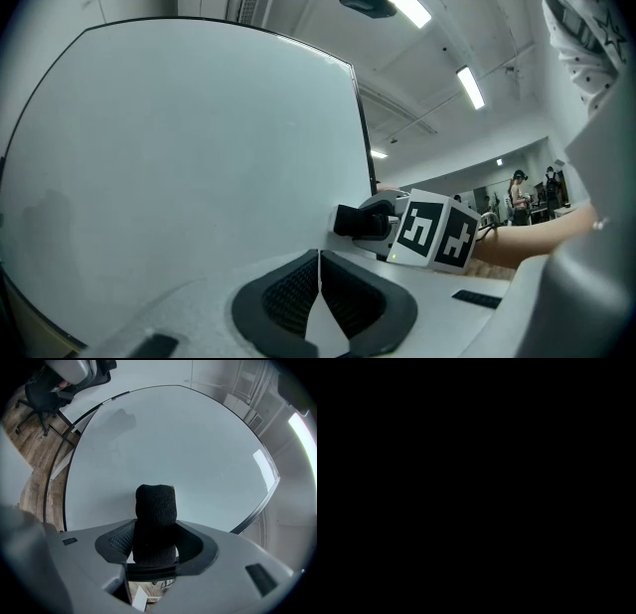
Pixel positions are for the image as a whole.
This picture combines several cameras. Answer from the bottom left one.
Would you say the black cloth located at (155, 519) or the spot at pixel (129, 438) is farther from the camera?
Answer: the spot at pixel (129, 438)
Depth to the spot at pixel (220, 436), please. I need it in metres. Roughly is fine.
Answer: 0.16 m
I need to know if the spot at pixel (140, 450) is closer than 0.4 m to the camera.
Answer: yep
